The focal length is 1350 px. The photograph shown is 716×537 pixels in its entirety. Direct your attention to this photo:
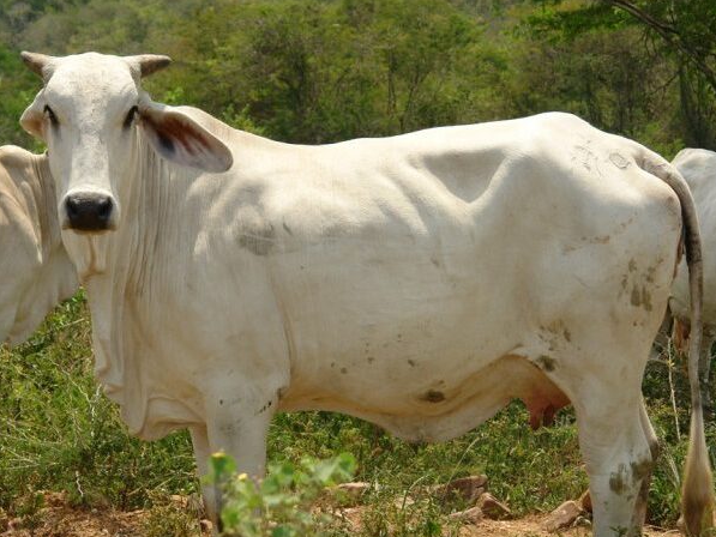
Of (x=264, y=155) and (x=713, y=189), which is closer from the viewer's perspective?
(x=264, y=155)

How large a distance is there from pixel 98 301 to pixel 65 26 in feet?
114

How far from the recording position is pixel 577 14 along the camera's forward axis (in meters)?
11.3

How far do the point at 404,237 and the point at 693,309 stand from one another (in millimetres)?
1180

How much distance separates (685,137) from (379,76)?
5.90m

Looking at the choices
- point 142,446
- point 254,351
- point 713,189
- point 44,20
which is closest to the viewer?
point 254,351

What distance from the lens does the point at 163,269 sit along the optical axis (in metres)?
4.55

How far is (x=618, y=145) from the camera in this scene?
15.7ft

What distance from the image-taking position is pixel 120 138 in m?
4.39

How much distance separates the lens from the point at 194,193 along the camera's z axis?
465 cm

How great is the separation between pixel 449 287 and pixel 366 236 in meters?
0.33

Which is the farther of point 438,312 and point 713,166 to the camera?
point 713,166

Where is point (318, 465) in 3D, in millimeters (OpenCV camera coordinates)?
(-85, 423, 2887)

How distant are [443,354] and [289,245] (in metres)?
0.65

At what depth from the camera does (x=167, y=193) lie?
467 cm

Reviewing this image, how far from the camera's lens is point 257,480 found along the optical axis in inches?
164

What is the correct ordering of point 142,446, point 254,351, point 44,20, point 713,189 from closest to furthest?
point 254,351, point 142,446, point 713,189, point 44,20

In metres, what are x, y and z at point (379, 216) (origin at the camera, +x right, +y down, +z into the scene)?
(0.07, -0.18, 4.57)

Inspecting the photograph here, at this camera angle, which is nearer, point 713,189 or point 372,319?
point 372,319

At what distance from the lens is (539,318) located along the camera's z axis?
461 cm

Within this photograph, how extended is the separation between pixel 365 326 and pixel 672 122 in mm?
11683

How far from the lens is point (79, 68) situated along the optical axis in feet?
14.4

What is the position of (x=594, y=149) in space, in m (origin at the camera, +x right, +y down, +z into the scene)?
(0.82, -0.42, 4.71)
